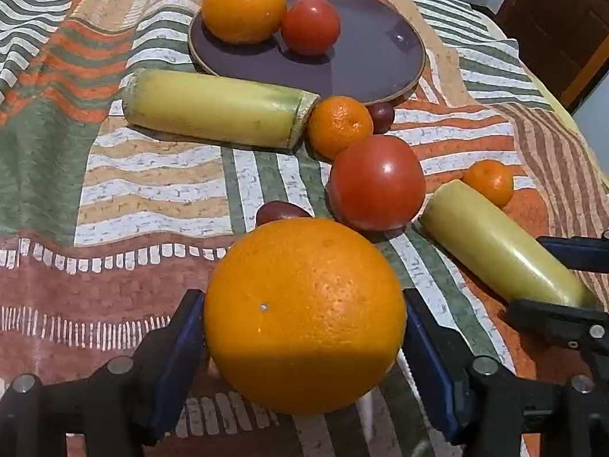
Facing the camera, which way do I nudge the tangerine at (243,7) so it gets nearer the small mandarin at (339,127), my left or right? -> Left
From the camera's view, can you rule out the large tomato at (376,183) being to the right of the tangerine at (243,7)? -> No
